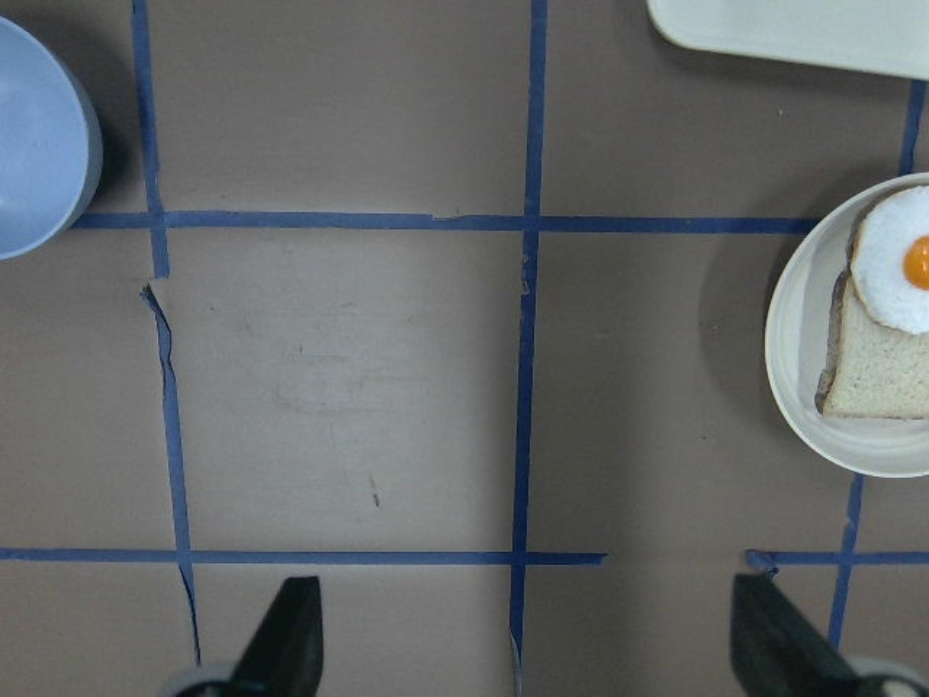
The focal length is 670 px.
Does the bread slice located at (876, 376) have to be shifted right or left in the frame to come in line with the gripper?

left

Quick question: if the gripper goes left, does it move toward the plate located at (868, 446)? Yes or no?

no

